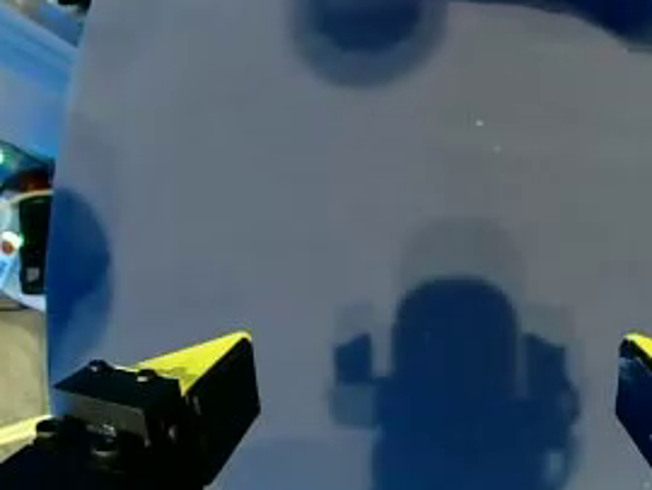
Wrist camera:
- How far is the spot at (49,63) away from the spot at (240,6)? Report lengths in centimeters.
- Roughly 47.9 cm
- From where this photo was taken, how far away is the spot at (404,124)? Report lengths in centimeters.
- Roughly 28.4 cm
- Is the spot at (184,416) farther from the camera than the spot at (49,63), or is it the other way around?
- The spot at (49,63)
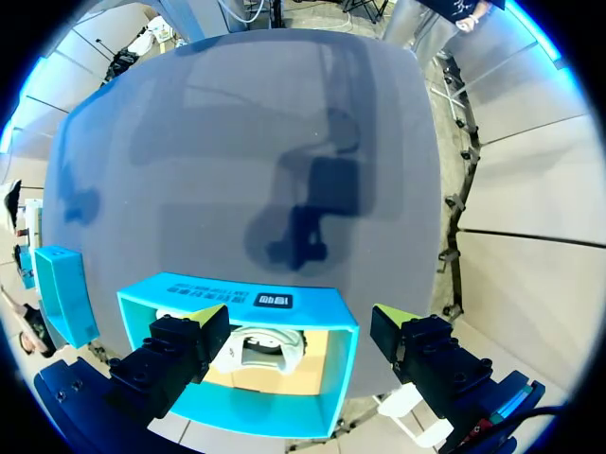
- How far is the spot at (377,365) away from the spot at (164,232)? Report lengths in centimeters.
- Roughly 56.5 cm
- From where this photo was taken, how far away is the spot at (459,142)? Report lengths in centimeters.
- Roughly 112.9 cm
